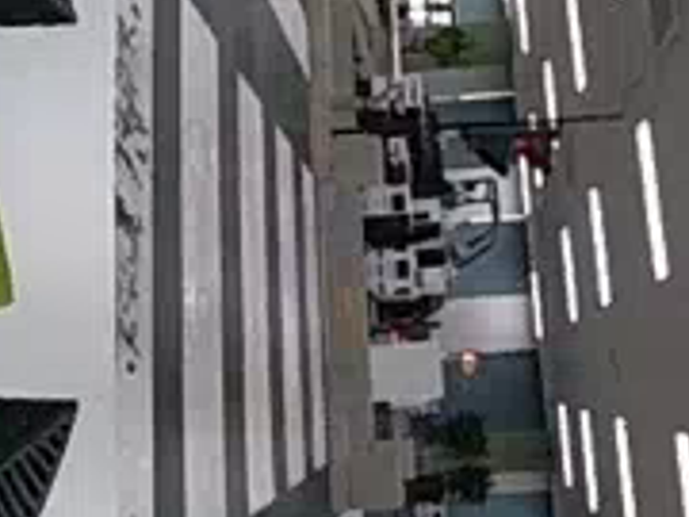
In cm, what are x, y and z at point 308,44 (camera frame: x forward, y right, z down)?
(670.9, -29.7, -175.7)

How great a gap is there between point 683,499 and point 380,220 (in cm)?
443.4

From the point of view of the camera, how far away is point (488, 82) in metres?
11.387

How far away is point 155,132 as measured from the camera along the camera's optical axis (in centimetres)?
302.6

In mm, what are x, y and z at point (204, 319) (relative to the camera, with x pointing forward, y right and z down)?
(3508, -582, 251)

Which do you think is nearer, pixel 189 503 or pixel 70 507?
pixel 70 507

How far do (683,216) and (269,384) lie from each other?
312.1 centimetres

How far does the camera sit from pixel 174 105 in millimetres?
3245

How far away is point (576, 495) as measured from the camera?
1134.4cm

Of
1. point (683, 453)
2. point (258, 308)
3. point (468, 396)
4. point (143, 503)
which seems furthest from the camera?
point (468, 396)

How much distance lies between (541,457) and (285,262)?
358.13 inches

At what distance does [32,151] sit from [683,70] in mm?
5589

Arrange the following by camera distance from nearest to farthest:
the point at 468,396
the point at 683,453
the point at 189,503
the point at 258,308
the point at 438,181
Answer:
the point at 189,503 → the point at 258,308 → the point at 683,453 → the point at 438,181 → the point at 468,396

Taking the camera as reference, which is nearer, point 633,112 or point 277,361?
point 277,361

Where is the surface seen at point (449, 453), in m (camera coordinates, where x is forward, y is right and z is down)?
(13.371, 1.672, 3.081)

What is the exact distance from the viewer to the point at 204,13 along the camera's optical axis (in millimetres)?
3787

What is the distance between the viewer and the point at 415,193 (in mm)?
10187

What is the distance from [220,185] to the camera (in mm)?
3866

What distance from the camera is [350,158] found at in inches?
276.42

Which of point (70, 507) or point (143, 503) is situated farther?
point (143, 503)

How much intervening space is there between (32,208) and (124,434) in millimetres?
2150

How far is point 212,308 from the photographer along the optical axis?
11.821 feet

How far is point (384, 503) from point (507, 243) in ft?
24.109
